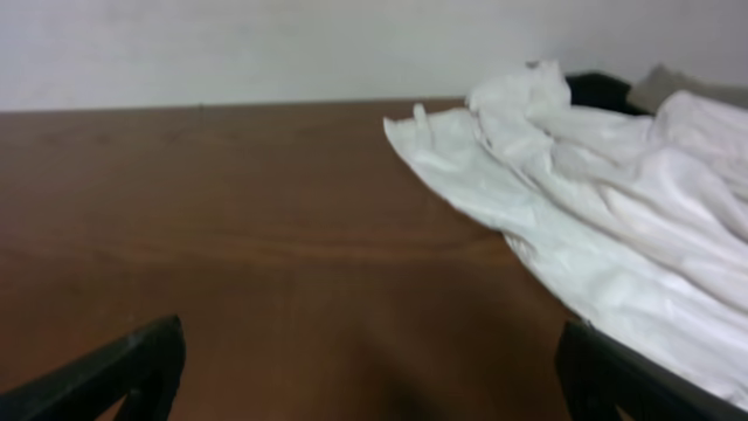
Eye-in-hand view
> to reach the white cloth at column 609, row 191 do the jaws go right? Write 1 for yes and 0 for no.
1
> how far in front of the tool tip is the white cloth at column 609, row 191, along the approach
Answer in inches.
about 8.0 inches
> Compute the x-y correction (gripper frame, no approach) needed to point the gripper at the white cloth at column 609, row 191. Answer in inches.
right by 7.3 inches, then down by 1.5 inches
